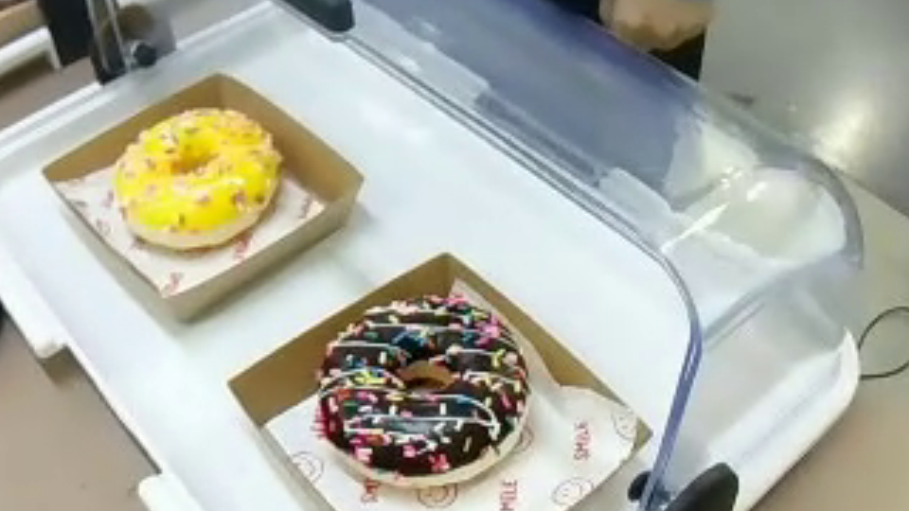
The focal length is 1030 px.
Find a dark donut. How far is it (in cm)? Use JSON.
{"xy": [407, 424], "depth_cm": 42.5}
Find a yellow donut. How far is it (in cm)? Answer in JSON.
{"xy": [197, 180], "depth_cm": 55.2}
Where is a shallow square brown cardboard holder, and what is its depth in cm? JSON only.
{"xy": [336, 183], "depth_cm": 55.1}
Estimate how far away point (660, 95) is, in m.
0.36
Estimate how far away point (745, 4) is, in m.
2.04
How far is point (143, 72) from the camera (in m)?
0.65
